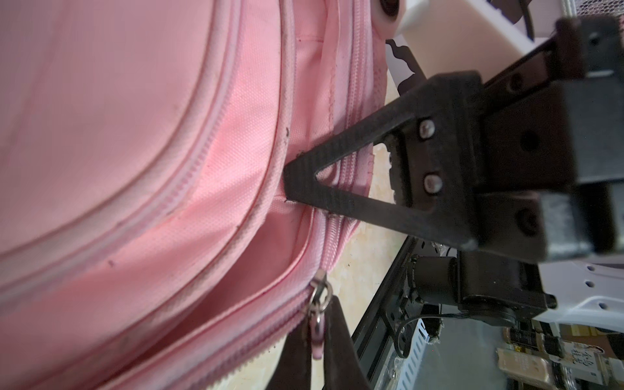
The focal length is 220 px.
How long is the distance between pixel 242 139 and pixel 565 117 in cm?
9.6

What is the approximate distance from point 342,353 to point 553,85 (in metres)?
0.097

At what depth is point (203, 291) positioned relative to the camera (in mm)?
65

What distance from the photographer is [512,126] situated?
75 mm

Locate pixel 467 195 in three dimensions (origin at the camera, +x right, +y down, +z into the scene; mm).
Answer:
(60, 2, 84)

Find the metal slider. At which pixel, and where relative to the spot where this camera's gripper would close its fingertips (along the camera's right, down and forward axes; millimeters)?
(319, 295), offset (3, -13, -12)

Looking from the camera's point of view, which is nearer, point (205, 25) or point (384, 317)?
point (205, 25)

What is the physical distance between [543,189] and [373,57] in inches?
3.44

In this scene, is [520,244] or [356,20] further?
[356,20]

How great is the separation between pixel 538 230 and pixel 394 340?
11.50 inches

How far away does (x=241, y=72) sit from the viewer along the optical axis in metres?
0.073

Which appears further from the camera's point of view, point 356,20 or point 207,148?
point 356,20

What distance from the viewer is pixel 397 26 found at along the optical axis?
112 mm

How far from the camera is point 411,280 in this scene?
1.119 feet

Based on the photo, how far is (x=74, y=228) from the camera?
1.69 inches

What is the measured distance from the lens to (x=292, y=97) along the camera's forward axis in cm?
9.7

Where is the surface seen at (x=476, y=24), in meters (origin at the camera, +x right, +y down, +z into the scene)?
(0.072, -0.068, 0.095)

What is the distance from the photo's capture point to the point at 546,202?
65 mm
